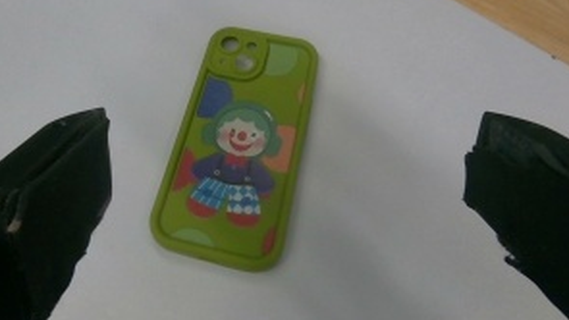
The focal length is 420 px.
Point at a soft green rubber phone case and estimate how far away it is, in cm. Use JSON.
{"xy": [220, 218], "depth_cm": 23.2}
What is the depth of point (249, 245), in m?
0.225
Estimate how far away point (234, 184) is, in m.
0.241
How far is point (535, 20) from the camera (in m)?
0.326
